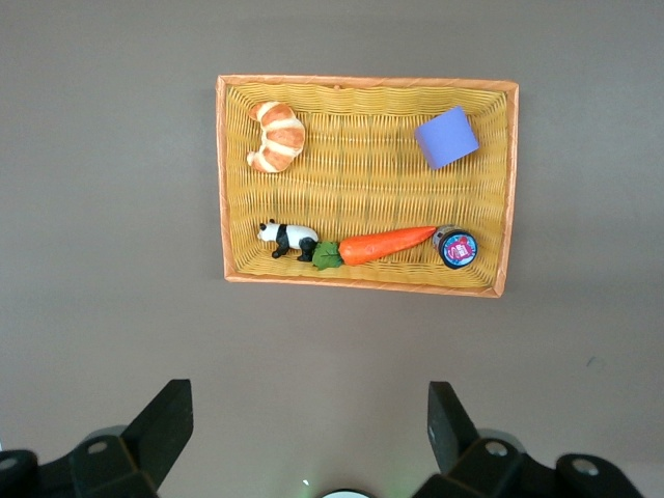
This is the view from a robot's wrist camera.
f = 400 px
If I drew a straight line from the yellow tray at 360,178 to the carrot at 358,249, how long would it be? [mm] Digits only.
107
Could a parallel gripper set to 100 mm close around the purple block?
yep
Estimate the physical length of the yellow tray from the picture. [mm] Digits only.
400
